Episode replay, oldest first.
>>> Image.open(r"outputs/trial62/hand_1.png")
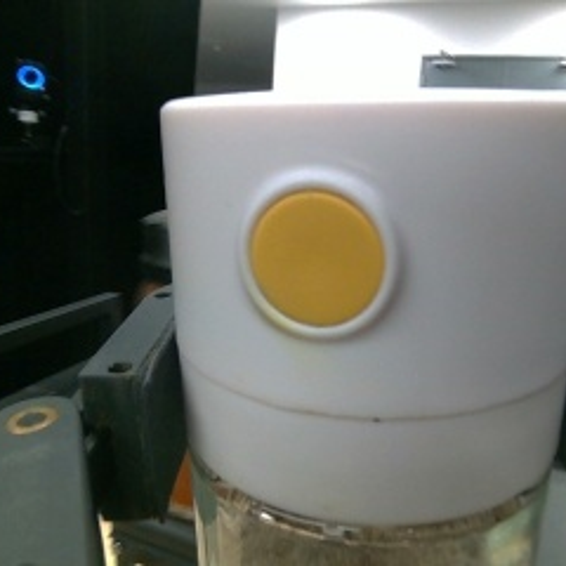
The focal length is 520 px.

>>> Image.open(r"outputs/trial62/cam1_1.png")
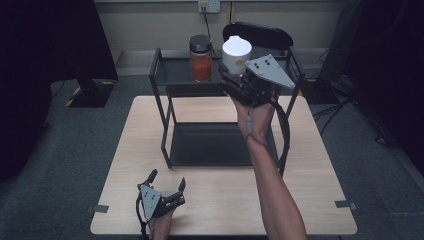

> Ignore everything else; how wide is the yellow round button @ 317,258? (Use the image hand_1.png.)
0.016 meters.
